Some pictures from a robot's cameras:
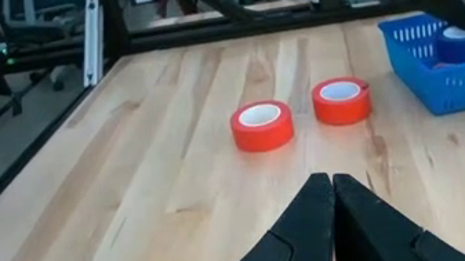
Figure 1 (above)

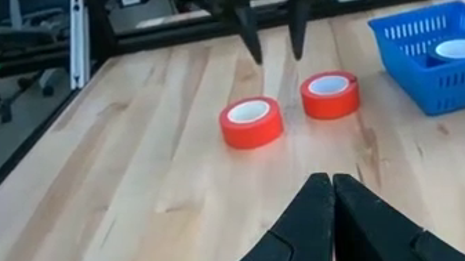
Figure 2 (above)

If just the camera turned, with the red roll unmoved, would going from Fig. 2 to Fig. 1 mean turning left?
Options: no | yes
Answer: no
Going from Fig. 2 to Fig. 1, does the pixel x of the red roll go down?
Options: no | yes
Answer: yes
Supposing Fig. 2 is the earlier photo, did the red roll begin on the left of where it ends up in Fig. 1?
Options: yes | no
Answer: no
